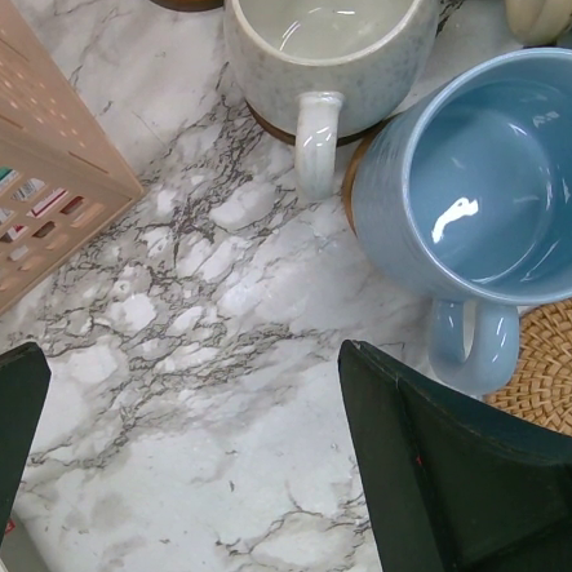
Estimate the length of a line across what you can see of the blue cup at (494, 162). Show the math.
True span: about 8.7 cm
Edge pixels: (448, 83), (571, 294)
Span in pixels = sqrt((571 - 448)^2 + (294 - 83)^2) = 244 px
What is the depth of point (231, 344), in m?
0.297
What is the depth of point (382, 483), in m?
0.114
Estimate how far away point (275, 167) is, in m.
0.292
